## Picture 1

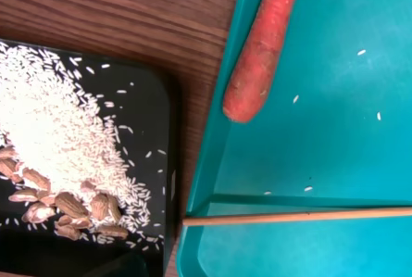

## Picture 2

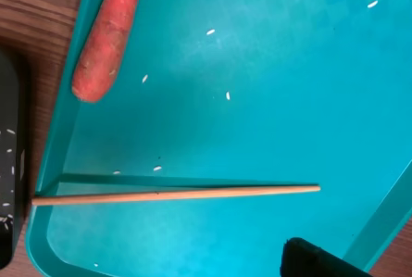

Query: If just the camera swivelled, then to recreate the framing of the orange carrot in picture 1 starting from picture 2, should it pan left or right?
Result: left
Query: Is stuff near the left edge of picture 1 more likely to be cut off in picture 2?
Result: yes
